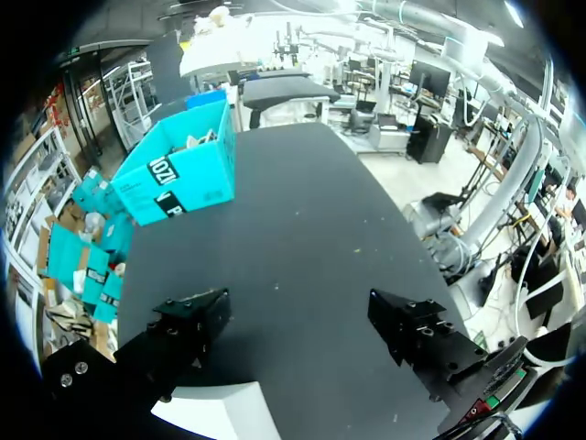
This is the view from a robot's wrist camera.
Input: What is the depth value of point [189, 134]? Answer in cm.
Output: Approximately 59.0 centimeters.
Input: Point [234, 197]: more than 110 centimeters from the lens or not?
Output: No.
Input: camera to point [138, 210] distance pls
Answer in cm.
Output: Approximately 35.5 centimeters.
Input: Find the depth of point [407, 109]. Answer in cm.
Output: Approximately 292.9 centimeters.
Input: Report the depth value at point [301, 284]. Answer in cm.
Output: Approximately 31.2 centimeters.
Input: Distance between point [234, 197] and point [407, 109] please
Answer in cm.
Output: Approximately 410.7 centimeters.
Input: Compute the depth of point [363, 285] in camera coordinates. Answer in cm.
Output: Approximately 30.7 centimeters.
